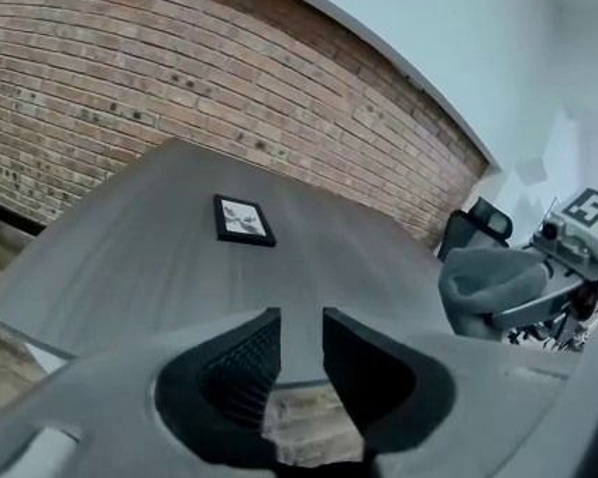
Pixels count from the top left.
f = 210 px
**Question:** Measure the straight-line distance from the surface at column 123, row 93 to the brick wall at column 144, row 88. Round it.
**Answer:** Straight line: 0.09 metres.

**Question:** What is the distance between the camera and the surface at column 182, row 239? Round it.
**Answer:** It's roughly 0.34 metres from the lens.

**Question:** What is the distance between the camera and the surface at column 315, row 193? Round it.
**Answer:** Maybe 0.90 metres.

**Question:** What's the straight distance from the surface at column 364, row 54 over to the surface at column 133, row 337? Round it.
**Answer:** I'd say 1.12 metres.

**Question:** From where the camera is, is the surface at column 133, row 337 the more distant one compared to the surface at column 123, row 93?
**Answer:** nope

